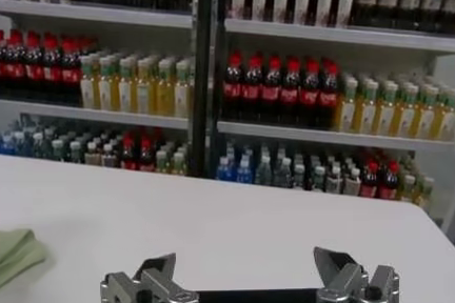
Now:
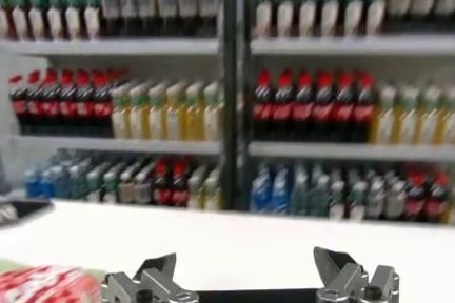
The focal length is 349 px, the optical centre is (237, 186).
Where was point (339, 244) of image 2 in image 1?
[294, 211]
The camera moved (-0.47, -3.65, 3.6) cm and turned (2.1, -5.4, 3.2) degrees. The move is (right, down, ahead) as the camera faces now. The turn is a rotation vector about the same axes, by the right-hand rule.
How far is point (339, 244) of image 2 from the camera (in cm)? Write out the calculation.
In image 1: (294, 211)
Lens distortion: small
With the camera's turn undone = (294, 211) rotated by (-2.1, 5.4, -3.2) degrees = (330, 220)
Disparity in y = 220 - 244 = -24 px
Pixels from centre = 220 - 186 = 34 px
Depth = (focal length · move down - pixels from centre · move ahead) / disparity = (349 · (-3.65) - 34 · 3.6) / (-24) = (-1273.85 - 122.4) / (-24) = -1396.25 / (-24) = 58.2 cm
